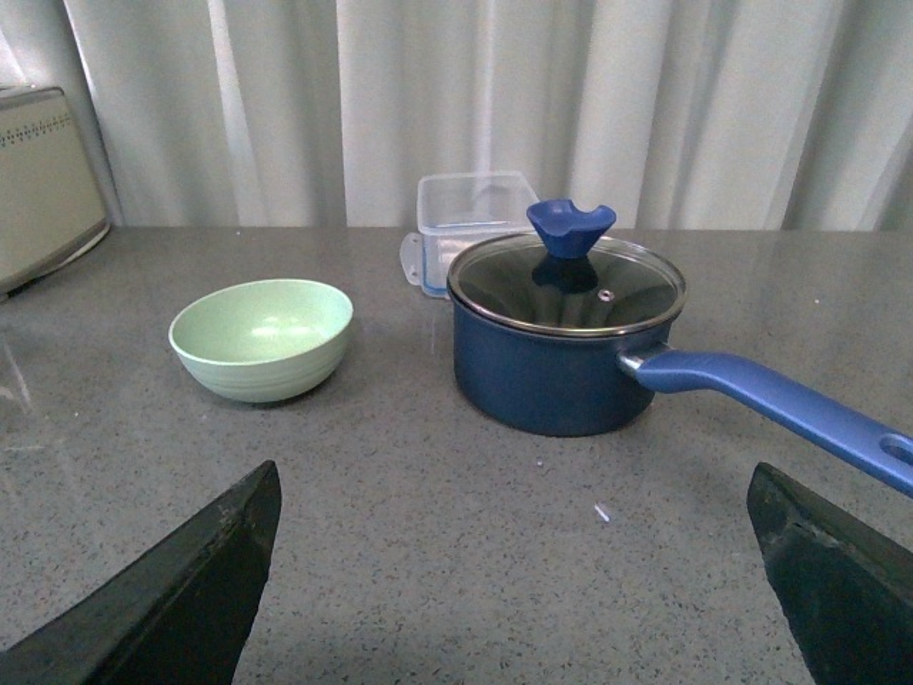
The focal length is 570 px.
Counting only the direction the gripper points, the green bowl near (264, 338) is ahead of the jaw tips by three hundred fifty-one millimetres.
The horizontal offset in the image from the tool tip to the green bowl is one hundred seventy-five millimetres left.
